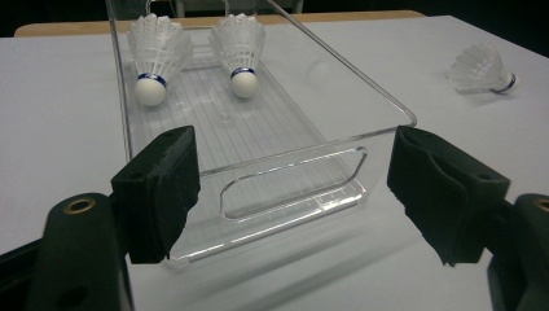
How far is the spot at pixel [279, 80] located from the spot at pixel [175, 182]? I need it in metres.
0.27 metres

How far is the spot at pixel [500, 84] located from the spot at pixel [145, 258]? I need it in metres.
0.45 metres

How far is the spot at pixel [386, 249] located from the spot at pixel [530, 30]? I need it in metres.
0.76 metres

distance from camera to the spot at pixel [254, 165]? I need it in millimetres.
124 millimetres

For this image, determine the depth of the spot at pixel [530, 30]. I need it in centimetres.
64 centimetres

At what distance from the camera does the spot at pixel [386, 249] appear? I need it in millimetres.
189 millimetres

